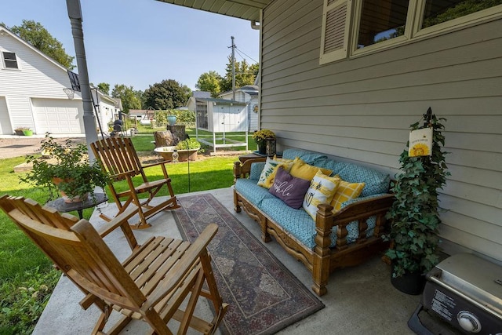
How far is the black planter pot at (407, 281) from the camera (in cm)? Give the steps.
Opposite edges: (391, 282), (425, 282)
Actual span ~ 26.4 cm
Apparent span = 425 - 391 = 34 px
Focal length ~ 220 px
Distance = focal length * actual span / apparent span = 220 * 26.4 / 34 = 170.8 cm
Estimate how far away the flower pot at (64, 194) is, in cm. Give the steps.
Opposite edges: (53, 177), (80, 201)
Actual span ~ 33.9 cm
Apparent span = sqrt((80 - 53)**2 + (201 - 177)**2) = 36 px
Distance = focal length * actual span / apparent span = 220 * 33.9 / 36 = 207.2 cm
